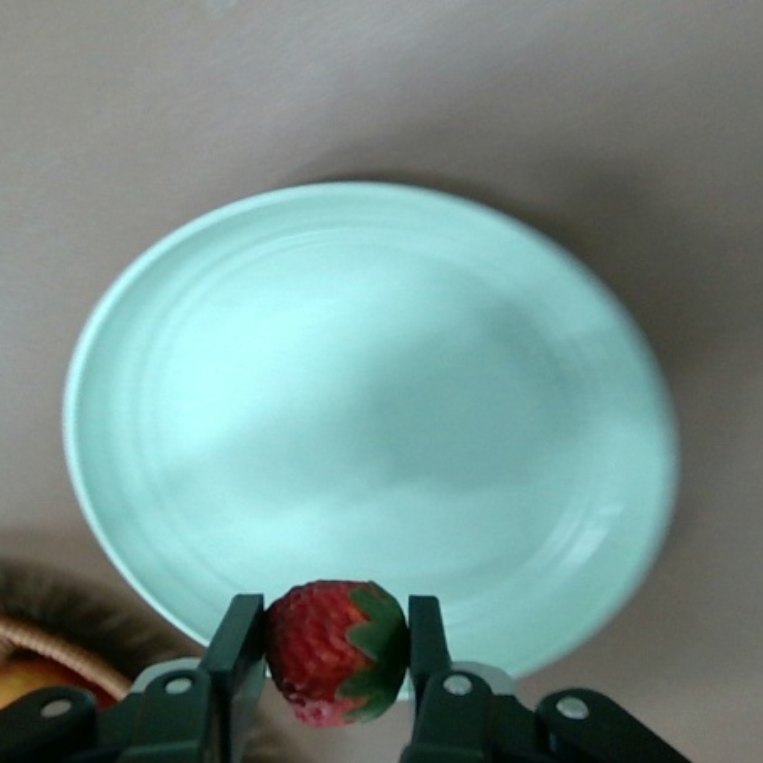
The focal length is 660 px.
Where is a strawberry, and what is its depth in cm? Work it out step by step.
Location: (335, 649)
Edges: (337, 581), (337, 726)
Span in pixels = 726 - 581 = 145 px
True span ≈ 3.1 cm
Distance from the camera = focal length × true span / span in pixels = 660 × 3.1 / 145 = 14.1 cm
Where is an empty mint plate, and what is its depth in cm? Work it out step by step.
Location: (370, 395)
Edges: (65, 390), (678, 454)
Span in pixels = √((678 - 65)² + (454 - 390)²) = 616 px
True span ≈ 19.2 cm
Distance from the camera = focal length × true span / span in pixels = 660 × 19.2 / 616 = 20.6 cm
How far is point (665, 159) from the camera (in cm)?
18.7
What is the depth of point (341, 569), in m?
0.26
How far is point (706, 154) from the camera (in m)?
0.18
